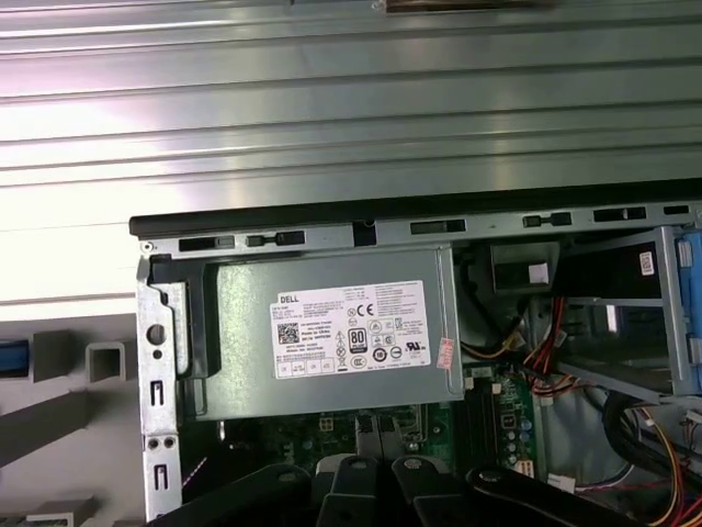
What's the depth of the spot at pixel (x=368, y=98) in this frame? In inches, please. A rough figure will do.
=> 15
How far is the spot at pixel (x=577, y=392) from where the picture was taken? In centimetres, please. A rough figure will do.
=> 37
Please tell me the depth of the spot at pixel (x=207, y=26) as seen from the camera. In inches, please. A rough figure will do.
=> 15
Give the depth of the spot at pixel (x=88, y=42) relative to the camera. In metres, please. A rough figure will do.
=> 0.39
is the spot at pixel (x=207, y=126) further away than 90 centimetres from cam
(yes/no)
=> no
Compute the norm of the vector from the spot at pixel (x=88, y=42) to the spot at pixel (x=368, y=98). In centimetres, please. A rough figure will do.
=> 26
